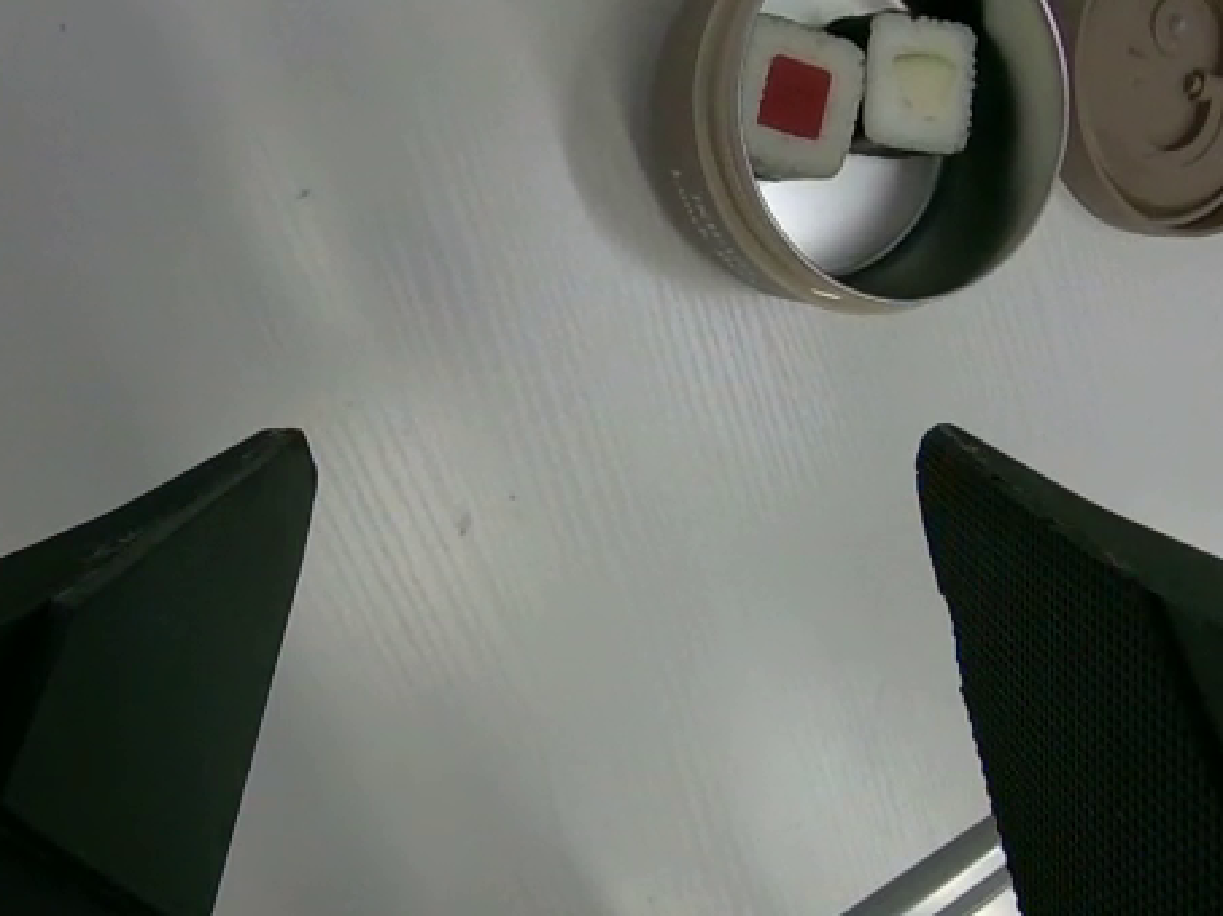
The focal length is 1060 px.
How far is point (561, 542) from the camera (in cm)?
31.7
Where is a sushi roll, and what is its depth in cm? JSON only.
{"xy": [804, 90], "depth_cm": 29.8}
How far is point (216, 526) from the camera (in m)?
0.115
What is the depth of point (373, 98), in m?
0.285
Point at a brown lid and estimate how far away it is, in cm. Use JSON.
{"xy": [1186, 22], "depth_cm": 37.9}
